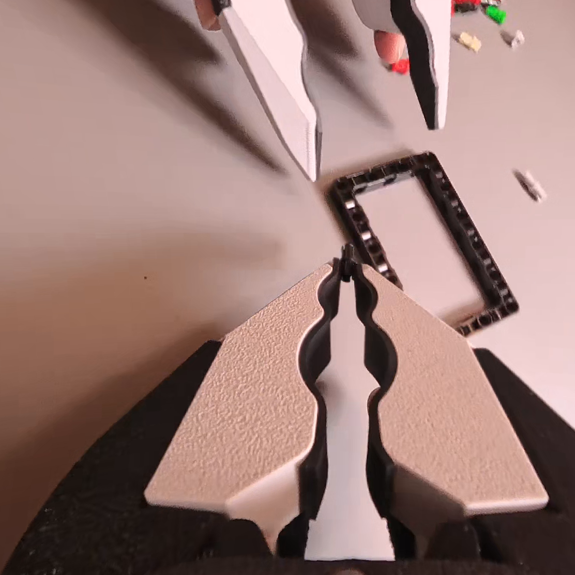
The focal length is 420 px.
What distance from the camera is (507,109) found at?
0.720 ft

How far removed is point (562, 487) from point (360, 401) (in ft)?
0.348

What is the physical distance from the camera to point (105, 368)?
159mm

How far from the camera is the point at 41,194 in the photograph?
178 millimetres

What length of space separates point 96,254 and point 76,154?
4.4cm

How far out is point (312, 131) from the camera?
6.35 inches

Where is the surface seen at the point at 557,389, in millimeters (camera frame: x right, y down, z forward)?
(124, 47, 171)

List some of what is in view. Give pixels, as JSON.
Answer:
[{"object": "peg", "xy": [346, 269]}]

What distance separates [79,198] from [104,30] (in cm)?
8.3

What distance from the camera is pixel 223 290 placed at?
17.2 cm

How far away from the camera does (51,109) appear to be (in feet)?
0.622

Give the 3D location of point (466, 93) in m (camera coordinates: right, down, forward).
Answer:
(0.099, -0.106, 0.219)

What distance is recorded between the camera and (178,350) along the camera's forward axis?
0.163 metres

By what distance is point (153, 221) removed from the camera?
179 millimetres

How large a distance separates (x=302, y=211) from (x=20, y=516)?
0.146 meters
